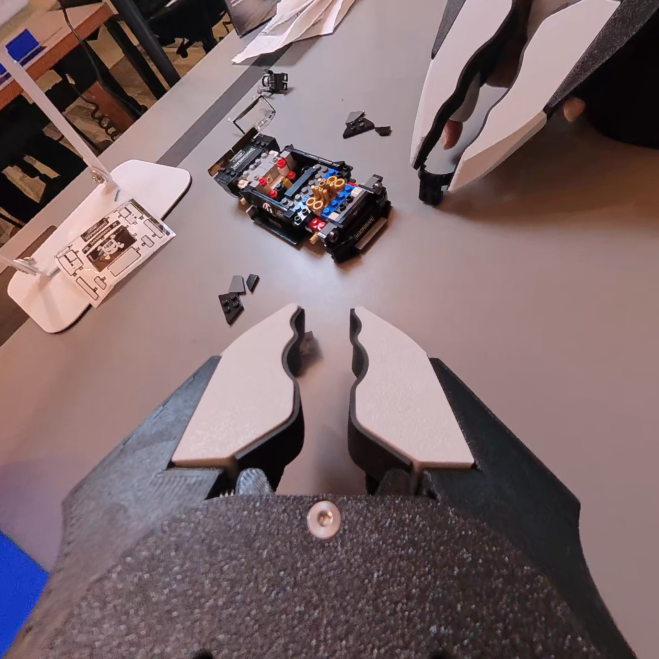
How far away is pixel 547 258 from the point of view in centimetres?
16.5

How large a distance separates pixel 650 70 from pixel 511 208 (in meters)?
0.114

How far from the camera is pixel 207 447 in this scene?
0.211 feet

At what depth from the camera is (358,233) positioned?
0.670 ft

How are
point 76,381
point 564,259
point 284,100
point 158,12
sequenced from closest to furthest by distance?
point 564,259 < point 76,381 < point 284,100 < point 158,12

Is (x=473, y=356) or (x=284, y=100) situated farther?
(x=284, y=100)

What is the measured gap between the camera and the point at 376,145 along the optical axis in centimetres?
25.1

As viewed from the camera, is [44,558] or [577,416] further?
[44,558]

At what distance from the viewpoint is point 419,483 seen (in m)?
0.063

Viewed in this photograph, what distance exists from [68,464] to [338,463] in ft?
0.683

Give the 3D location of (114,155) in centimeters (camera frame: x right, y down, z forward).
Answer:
(-32.0, -25.9, 41.2)

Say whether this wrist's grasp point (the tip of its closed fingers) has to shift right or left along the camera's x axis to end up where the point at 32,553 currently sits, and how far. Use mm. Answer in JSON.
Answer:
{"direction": "left", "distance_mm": 196}

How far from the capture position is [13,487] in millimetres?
212

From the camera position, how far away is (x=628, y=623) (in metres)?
0.102

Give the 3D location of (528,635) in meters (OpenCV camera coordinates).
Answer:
(0.027, 0.042, 0.038)

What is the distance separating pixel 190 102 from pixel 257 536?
55.5 centimetres

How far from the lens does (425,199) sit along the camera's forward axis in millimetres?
202

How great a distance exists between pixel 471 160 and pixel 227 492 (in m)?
0.204

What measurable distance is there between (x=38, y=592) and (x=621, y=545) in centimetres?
29.8

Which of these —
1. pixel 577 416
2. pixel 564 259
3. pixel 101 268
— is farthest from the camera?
pixel 101 268

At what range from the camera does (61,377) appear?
0.811ft

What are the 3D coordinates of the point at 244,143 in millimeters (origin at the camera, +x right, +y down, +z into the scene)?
(-82, -179, 267)

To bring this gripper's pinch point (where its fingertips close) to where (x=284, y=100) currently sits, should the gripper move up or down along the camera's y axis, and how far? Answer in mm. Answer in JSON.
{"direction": "up", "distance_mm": 266}

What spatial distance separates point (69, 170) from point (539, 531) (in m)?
2.288

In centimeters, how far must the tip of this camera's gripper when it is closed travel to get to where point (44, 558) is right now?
24.6

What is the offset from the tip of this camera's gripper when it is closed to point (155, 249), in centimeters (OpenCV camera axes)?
(-17.5, -7.2, 13.6)

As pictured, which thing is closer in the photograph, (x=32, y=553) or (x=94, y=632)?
(x=94, y=632)
